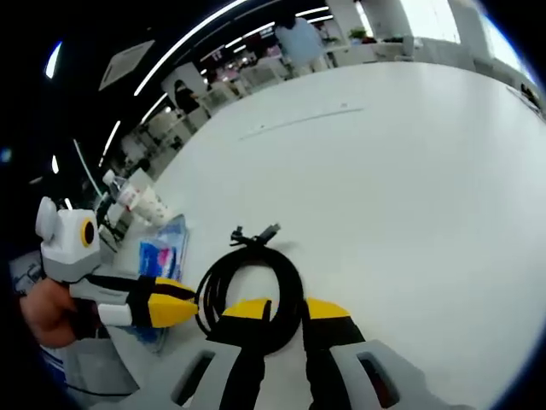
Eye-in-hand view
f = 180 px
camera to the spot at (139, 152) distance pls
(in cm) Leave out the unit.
331

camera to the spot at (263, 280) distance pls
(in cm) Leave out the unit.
16

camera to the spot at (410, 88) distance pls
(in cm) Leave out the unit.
28

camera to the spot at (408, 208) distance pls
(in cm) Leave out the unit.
14

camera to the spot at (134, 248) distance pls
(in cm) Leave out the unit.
35

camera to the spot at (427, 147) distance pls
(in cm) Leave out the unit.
17

